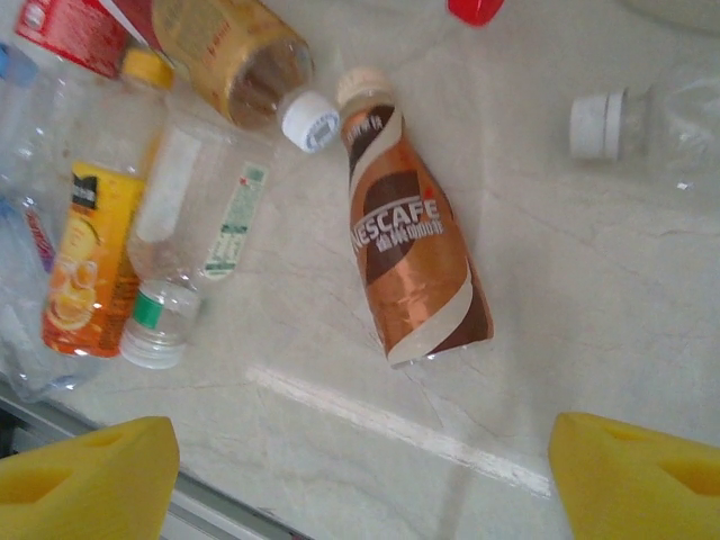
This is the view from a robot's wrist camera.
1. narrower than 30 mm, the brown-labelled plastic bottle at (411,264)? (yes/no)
no
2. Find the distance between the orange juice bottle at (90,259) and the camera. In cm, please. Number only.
28.0
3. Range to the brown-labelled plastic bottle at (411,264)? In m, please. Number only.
0.205
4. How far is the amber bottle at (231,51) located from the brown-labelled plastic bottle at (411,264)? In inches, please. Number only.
5.9
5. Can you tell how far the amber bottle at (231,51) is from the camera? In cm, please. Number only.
23.4
